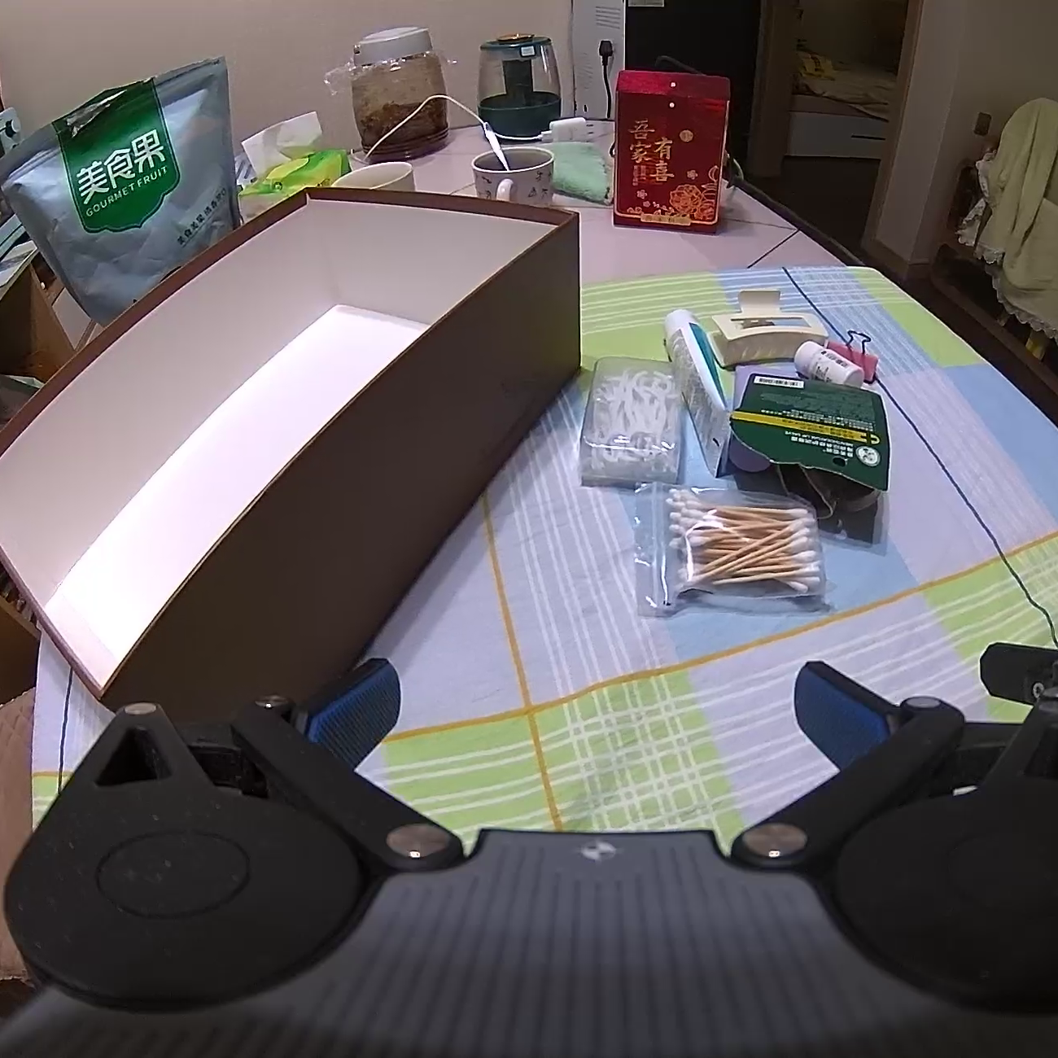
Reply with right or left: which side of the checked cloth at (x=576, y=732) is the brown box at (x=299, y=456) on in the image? left
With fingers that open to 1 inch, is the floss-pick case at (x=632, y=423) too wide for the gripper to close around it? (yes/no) yes
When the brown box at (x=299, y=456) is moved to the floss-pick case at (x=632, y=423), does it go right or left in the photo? right
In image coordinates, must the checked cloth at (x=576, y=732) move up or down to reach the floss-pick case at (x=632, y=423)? up
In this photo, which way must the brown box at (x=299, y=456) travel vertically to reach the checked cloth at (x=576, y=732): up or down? down
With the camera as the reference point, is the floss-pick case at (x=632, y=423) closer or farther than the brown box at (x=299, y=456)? farther
